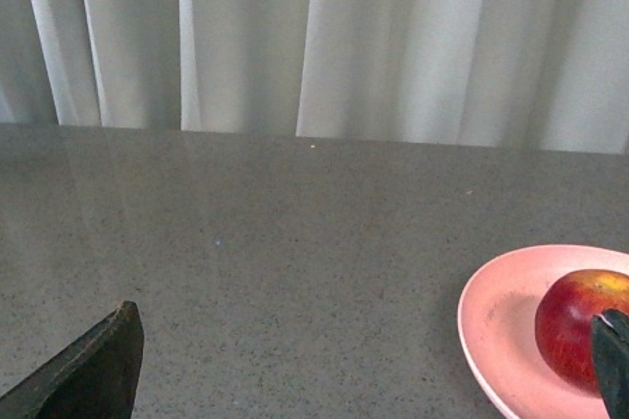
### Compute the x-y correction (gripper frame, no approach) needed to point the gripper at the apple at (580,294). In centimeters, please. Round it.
You'd move 17 centimeters to the right and 16 centimeters down.

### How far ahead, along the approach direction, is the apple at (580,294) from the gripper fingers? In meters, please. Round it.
0.21 meters in the pointing direction.

